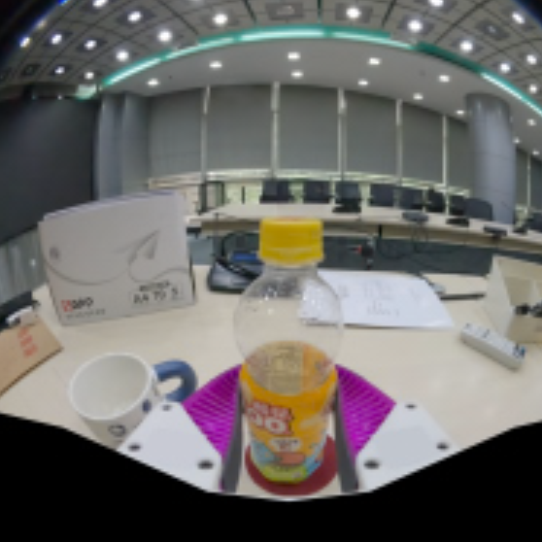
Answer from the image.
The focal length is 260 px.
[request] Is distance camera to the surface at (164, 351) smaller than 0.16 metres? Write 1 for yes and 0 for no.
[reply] 0
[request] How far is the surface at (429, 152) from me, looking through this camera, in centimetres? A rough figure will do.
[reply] 460 centimetres or so.
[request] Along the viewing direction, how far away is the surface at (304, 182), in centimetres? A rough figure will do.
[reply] The depth is 453 centimetres.
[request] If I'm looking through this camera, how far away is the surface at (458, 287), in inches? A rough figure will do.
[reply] Around 21 inches.
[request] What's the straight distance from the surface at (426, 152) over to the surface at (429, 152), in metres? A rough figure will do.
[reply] I'd say 0.09 metres.
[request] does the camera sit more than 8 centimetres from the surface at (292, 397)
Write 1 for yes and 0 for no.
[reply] 1
